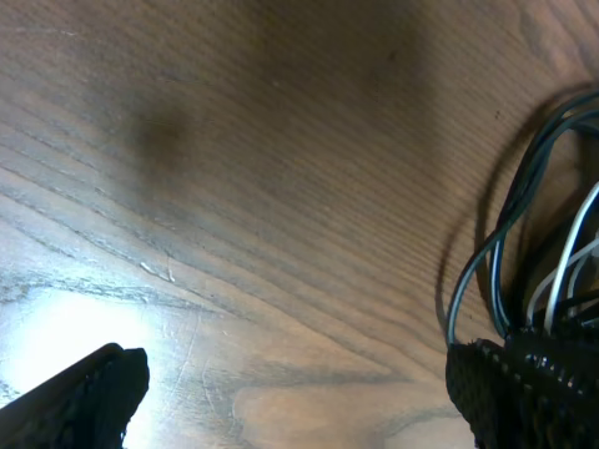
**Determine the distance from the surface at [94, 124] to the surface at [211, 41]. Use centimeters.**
5.4

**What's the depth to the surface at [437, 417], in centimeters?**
23.3

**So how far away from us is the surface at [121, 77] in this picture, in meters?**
0.147

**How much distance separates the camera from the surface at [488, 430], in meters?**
0.082

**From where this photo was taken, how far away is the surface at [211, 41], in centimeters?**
15.5

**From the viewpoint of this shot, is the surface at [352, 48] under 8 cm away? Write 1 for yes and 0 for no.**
0

